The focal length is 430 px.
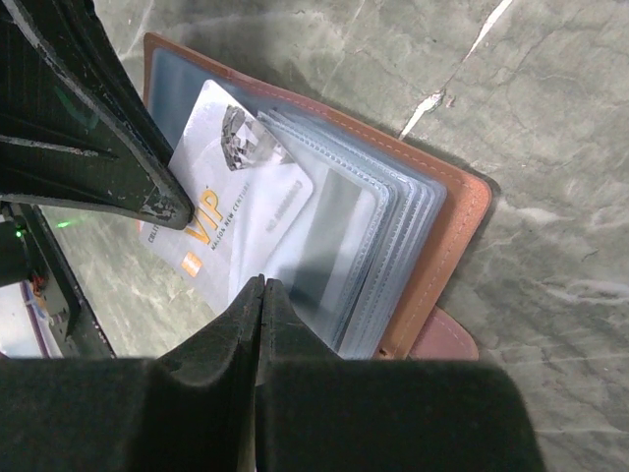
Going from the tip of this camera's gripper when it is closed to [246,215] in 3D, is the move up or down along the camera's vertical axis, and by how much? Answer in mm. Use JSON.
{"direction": "up", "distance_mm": 25}

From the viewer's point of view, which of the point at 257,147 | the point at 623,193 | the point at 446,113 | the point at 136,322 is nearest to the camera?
the point at 623,193

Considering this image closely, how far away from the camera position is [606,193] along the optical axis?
10.0 cm

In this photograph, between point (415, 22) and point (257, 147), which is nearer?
point (415, 22)

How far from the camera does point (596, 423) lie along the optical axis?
0.113 meters

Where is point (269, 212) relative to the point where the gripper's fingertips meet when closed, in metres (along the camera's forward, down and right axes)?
(-0.006, -0.026, 0.002)

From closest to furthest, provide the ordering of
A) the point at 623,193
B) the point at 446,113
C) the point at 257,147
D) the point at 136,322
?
the point at 623,193 → the point at 446,113 → the point at 257,147 → the point at 136,322

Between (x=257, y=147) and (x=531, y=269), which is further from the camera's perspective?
(x=257, y=147)

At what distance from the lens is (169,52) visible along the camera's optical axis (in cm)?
16.9

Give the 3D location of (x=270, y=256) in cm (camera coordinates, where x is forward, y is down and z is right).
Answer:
(14.8, 0.7, -1.6)

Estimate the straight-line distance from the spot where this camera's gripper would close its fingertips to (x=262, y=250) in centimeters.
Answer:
1.3

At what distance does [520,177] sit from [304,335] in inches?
2.65

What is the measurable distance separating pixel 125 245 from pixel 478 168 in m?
0.235

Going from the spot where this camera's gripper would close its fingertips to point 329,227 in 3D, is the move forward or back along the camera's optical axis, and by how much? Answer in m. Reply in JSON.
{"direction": "back", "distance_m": 0.020}

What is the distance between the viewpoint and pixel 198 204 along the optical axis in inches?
6.45

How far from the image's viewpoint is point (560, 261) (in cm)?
10.9

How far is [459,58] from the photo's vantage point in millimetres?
113

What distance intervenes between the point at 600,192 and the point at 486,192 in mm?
24

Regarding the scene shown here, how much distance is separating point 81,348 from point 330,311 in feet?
1.160

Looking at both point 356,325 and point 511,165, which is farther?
point 356,325

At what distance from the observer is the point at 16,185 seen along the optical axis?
146 mm

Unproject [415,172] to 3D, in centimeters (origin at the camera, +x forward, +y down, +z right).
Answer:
(12.1, -1.8, 2.8)

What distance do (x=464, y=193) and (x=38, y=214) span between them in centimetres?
41.3

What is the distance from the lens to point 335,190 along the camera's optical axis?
4.88 inches

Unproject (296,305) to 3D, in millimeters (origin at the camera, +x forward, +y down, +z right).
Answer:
(145, 24, -7)

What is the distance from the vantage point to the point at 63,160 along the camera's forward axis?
149 mm
